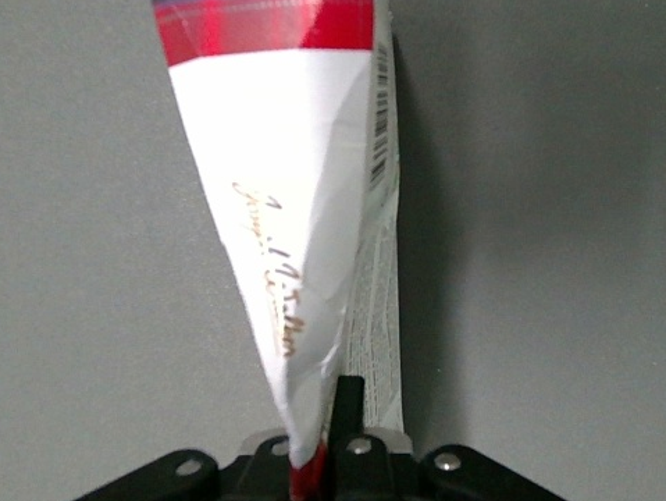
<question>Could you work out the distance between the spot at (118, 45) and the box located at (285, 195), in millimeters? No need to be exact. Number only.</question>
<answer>137</answer>
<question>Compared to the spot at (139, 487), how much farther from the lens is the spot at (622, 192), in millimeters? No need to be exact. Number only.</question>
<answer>84</answer>
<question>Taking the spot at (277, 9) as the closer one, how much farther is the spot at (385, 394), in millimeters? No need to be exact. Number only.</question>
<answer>100</answer>
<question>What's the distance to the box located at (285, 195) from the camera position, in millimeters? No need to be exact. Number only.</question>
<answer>96</answer>
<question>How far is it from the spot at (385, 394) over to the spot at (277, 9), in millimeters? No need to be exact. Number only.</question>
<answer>137</answer>
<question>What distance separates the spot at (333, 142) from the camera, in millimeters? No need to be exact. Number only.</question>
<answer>94</answer>
